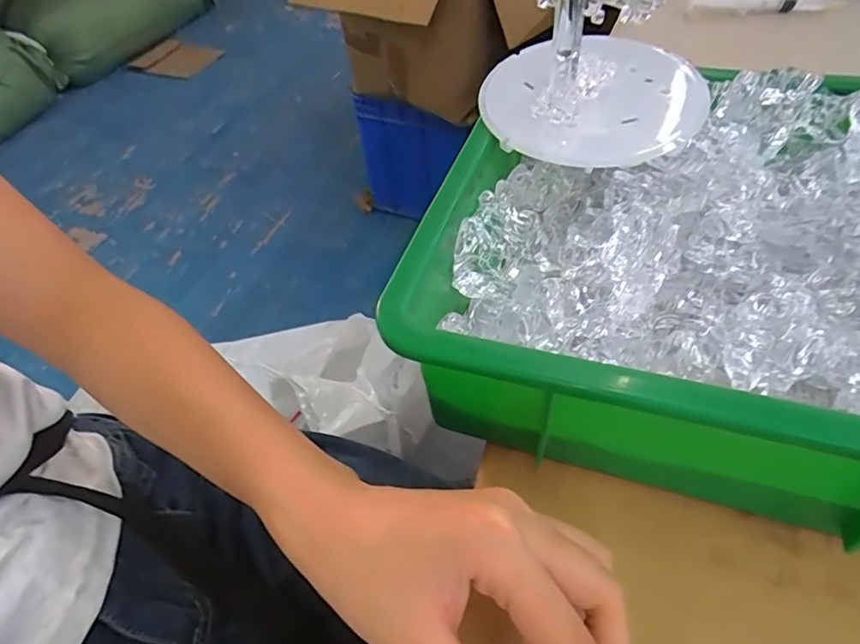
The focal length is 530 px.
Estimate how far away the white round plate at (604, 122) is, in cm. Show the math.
Edge pixels: (478, 101), (710, 101)
True size ≈ 14.2 cm
Apparent size = 710 − 478 = 232 px
Distance = focal length × true size / apparent size = 530 × 14.2 / 232 = 32.4 cm
